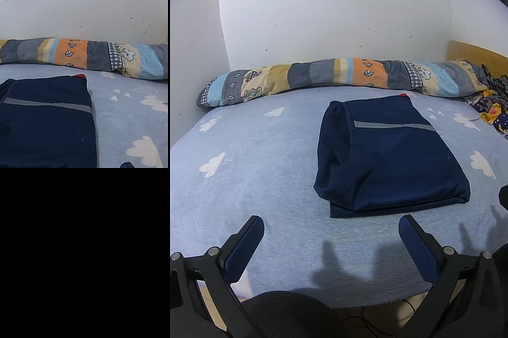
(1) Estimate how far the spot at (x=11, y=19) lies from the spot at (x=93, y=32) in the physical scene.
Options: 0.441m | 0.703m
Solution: 0.703m
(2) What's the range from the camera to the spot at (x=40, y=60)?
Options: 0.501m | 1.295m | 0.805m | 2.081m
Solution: 0.805m
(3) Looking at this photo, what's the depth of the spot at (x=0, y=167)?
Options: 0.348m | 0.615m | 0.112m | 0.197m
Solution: 0.197m
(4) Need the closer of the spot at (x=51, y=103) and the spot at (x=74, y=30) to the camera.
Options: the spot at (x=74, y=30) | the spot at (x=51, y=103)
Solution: the spot at (x=51, y=103)
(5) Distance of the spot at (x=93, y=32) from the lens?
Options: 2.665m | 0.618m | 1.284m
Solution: 1.284m
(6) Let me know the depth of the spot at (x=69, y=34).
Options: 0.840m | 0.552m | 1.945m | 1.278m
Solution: 1.278m
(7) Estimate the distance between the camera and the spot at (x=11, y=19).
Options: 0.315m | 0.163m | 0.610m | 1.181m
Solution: 1.181m
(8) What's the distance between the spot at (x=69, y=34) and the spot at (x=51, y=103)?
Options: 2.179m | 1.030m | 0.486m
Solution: 1.030m
